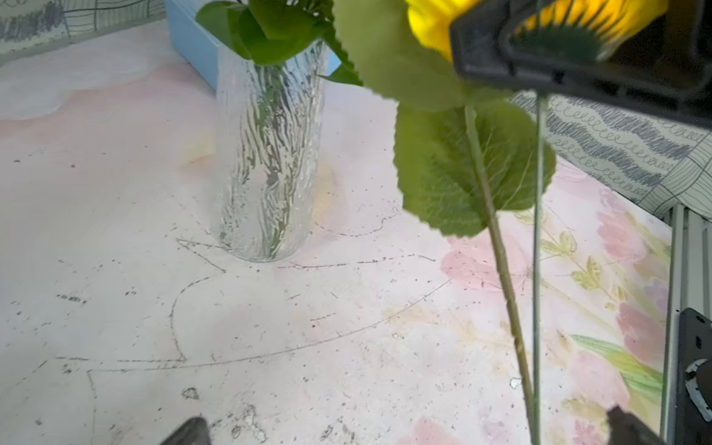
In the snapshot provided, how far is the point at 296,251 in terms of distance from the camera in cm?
38.2

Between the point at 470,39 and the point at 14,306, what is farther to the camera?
the point at 14,306

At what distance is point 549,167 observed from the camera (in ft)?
0.479

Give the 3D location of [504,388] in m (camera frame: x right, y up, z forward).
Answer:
(0.131, -0.134, 0.346)

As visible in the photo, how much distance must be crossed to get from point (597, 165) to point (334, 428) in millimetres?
564

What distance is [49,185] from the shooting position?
0.378 metres

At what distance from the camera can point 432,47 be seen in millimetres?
119

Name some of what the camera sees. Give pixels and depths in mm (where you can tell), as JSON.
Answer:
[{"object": "stem", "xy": [508, 288]}, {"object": "leaf", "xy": [442, 169], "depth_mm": 139}, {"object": "glass vase", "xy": [271, 156]}]

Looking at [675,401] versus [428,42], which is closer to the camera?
[428,42]

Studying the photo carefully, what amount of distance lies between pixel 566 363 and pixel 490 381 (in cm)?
8.8

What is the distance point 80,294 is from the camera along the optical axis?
1.080 feet

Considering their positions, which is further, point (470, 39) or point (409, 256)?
point (409, 256)

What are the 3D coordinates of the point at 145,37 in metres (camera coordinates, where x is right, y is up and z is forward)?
(-0.248, 0.210, 0.527)

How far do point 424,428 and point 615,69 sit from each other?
28.3 cm

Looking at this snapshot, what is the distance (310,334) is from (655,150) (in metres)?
0.561

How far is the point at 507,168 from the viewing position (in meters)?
0.140

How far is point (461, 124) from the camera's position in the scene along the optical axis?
5.36 inches

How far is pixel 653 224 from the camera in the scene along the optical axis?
1.726 ft
